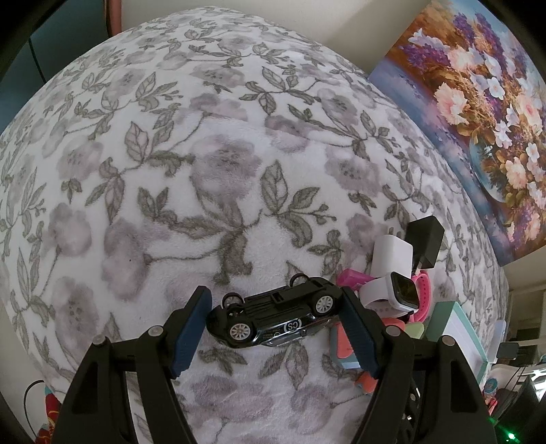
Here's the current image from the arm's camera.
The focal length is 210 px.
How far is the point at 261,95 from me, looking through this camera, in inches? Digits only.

8.3

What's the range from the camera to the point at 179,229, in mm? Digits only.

154

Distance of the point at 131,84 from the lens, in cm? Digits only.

17.4

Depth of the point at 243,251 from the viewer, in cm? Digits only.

16.3

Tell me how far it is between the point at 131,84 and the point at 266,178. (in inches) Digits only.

9.1

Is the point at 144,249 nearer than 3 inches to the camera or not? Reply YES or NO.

NO.

